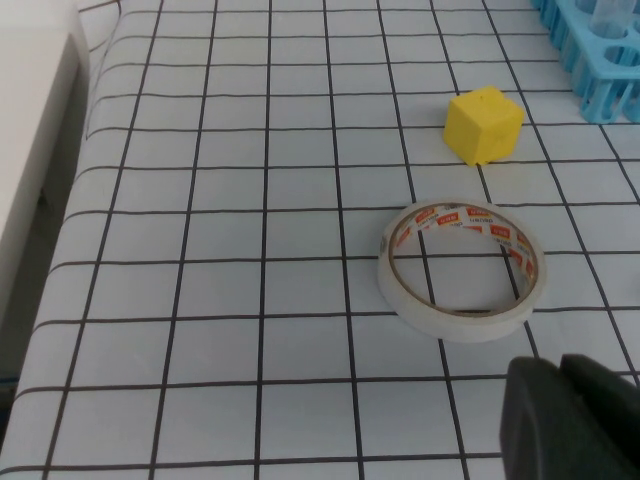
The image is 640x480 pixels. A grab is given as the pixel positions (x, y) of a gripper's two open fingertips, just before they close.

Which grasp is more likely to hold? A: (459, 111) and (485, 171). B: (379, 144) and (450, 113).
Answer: A

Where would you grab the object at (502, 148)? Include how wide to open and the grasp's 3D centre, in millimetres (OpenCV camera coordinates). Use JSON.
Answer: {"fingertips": [[423, 130], [534, 146]], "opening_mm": 81, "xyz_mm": [116, -81, 455]}

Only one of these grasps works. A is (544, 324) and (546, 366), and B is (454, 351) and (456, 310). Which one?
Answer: B

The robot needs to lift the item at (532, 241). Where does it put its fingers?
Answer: [[364, 244], [413, 258]]

